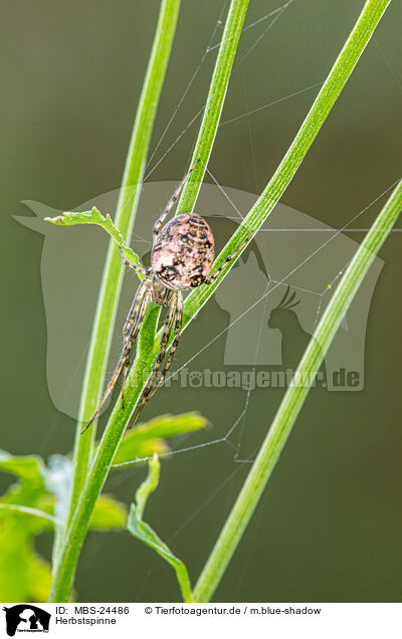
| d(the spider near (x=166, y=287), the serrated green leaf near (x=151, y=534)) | 2.2 centimeters. |
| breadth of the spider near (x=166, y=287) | 0.7 centimeters. |
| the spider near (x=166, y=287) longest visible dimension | 2.4 centimeters. |
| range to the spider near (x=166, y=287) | 7.4 centimeters. |
